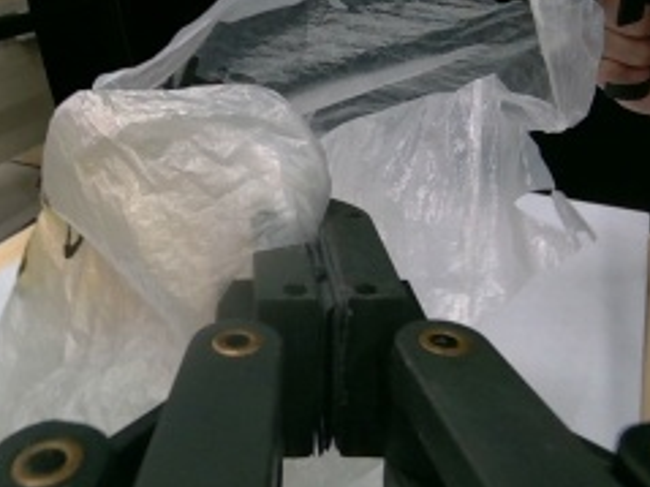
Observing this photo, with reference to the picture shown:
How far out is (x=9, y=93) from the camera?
177.2cm

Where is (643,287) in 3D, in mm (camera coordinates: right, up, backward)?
(249, -33, -503)

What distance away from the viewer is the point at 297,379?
8.0cm

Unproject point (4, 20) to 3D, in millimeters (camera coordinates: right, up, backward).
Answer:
(-727, 506, -1231)

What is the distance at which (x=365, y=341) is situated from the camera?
0.080 meters

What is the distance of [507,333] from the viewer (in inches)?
18.05

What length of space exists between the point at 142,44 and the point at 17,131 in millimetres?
609

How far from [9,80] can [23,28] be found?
1.908 ft

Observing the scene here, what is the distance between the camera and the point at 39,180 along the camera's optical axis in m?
2.247

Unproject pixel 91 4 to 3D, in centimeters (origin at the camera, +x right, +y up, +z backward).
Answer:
(-60.0, 61.5, -142.2)

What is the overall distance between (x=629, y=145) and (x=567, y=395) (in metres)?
1.087

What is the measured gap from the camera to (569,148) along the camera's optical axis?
4.517 feet

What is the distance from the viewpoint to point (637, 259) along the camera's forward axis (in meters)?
0.535

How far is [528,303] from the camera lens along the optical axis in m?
0.487

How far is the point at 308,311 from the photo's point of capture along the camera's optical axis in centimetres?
7.9
